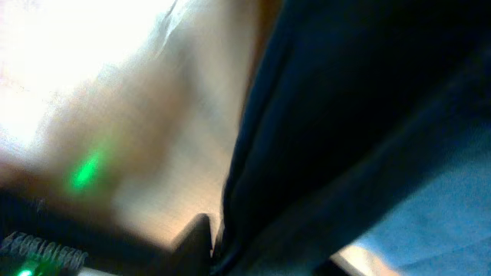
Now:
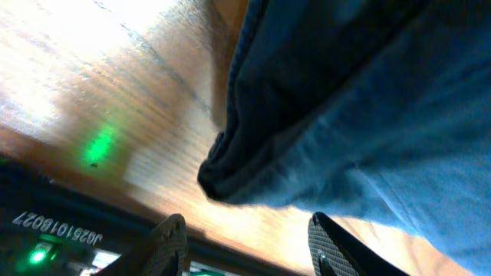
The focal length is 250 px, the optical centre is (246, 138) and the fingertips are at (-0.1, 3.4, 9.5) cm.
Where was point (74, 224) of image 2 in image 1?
[60, 246]
